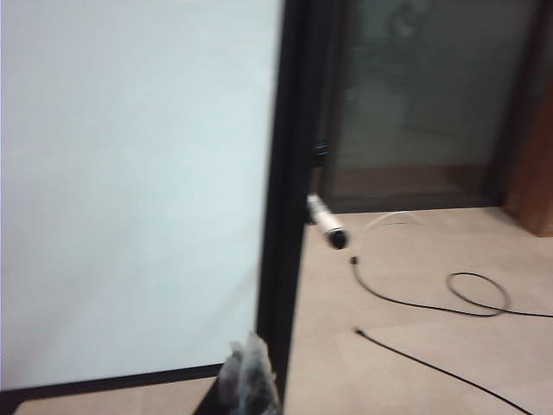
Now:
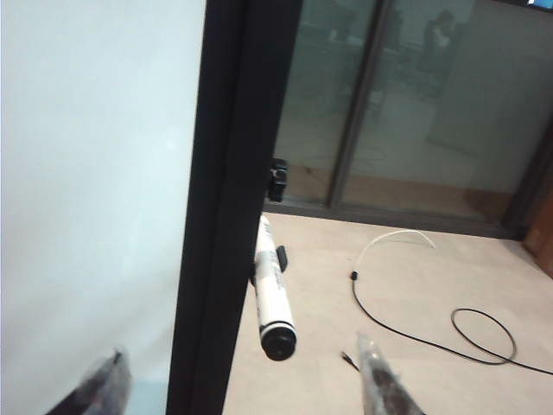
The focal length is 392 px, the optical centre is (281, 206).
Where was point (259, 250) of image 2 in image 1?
[310, 201]
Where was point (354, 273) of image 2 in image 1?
[354, 258]
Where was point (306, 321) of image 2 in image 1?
[318, 306]
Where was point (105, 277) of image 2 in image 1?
[217, 231]
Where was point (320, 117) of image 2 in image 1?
hidden
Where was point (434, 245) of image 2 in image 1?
[423, 223]
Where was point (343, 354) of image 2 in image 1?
[356, 329]
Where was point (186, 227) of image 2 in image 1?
[264, 191]
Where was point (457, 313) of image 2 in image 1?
[452, 278]
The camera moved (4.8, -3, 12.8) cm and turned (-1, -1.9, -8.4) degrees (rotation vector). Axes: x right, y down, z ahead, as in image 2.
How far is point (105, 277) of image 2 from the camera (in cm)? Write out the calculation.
In image 1: (217, 231)
Lens distortion: small
Corrected for the turn = (217, 231) rotated by (1, 1.9, 8.4) degrees = (228, 215)
Shift in x = 228 - 105 = 123 px
Pixels from centre = 228 - 281 = -53 px
Depth = (focal length · move right - pixels from centre · move ahead) / shift = (392 · 4.8 - (-53) · 12.8) / 123 = (1881.6 - (-678.4)) / 123 = 2560 / 123 = 20.8 cm
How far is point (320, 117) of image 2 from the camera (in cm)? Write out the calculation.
In image 1: hidden, so can't triangulate
Estimated depth ≈ 186.7 cm
